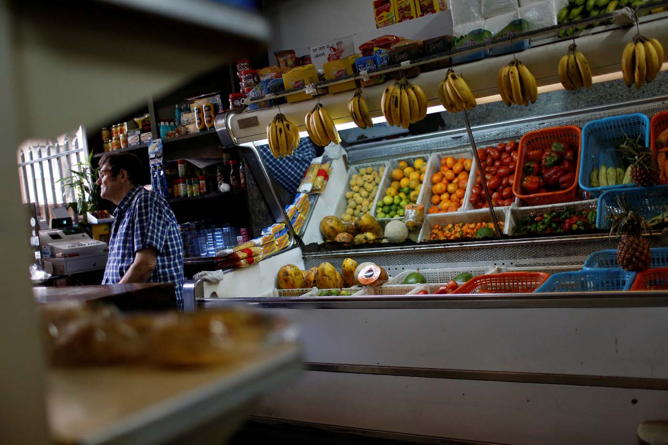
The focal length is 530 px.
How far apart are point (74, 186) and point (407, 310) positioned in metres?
5.86

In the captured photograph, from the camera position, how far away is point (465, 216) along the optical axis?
4.16 m

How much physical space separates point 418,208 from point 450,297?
152cm

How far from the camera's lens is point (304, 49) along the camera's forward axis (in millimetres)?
5918

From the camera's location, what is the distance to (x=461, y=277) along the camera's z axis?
3.54 metres

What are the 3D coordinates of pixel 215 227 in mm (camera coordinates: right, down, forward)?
(-1214, 46, 5426)

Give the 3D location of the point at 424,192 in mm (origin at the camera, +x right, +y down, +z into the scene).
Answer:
(767, -252, 4473)

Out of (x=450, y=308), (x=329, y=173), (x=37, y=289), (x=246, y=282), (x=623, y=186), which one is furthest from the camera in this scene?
(x=329, y=173)

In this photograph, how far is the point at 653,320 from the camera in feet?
7.80

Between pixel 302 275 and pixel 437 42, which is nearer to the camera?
pixel 437 42

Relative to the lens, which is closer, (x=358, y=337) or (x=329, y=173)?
(x=358, y=337)

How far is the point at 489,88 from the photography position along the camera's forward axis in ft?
10.1

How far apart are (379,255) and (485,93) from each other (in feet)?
5.05

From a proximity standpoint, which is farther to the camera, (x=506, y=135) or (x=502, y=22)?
(x=506, y=135)

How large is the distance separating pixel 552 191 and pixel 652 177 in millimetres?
738

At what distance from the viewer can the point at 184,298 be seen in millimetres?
3486

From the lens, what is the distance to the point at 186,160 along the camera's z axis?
5.55 m

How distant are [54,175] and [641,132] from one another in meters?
7.66

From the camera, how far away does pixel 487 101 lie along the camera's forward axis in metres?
3.20

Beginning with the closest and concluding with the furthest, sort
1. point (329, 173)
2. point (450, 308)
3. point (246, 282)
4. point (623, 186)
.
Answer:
point (450, 308) → point (623, 186) → point (246, 282) → point (329, 173)

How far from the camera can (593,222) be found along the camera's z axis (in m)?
3.47

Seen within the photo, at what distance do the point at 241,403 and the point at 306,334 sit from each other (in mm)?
2925

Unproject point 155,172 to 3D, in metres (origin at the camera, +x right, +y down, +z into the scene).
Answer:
(-1.95, -0.54, 5.78)
